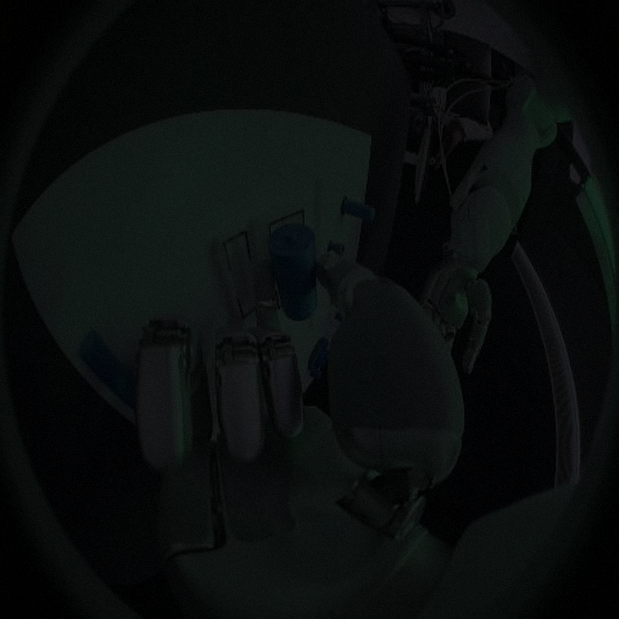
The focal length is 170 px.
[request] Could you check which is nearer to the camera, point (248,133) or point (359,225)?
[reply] Point (248,133).
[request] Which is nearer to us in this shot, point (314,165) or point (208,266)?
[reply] Point (208,266).
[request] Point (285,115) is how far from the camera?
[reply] Roughly 10.8 centimetres.
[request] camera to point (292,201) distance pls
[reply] Roughly 15.0 centimetres.
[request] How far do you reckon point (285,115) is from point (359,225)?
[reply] Roughly 22.5 centimetres.
